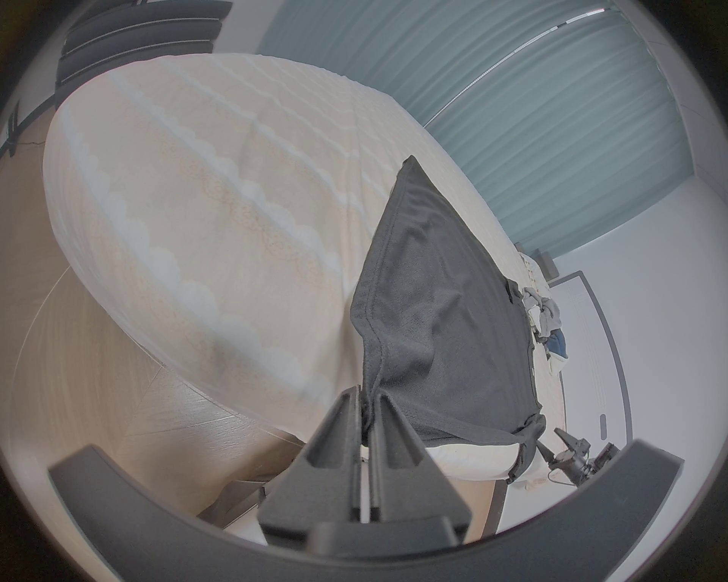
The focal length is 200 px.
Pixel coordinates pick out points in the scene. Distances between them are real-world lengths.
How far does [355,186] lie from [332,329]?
0.507ft

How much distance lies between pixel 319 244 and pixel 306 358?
80 mm

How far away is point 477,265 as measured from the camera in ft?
1.09

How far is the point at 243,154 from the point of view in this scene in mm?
124

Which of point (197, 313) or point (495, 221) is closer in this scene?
point (197, 313)

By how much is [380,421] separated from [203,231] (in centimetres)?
13.1

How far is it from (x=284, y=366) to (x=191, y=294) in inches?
2.48

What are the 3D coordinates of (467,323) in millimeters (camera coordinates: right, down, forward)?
(134, 41, 232)

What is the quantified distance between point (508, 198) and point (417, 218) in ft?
5.54

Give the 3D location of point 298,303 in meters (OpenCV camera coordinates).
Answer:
(-0.039, 0.007, 0.116)

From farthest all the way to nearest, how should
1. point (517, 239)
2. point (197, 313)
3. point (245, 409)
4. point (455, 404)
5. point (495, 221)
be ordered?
point (517, 239) > point (495, 221) > point (455, 404) > point (245, 409) > point (197, 313)

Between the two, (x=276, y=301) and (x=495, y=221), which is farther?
(x=495, y=221)

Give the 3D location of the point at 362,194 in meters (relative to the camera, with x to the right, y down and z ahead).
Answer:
(0.000, -0.104, 0.199)

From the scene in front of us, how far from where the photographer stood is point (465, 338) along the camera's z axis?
218 mm

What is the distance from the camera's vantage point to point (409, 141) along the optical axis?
0.47m

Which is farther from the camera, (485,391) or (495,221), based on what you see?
(495,221)

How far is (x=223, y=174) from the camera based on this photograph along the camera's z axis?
0.11 meters

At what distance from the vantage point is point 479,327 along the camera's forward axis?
0.25m

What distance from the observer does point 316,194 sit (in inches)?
6.18

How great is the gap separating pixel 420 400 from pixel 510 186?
182.1 cm

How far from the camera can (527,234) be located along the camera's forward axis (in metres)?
1.46

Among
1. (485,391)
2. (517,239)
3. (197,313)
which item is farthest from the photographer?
(517,239)

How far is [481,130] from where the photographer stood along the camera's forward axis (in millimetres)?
1023
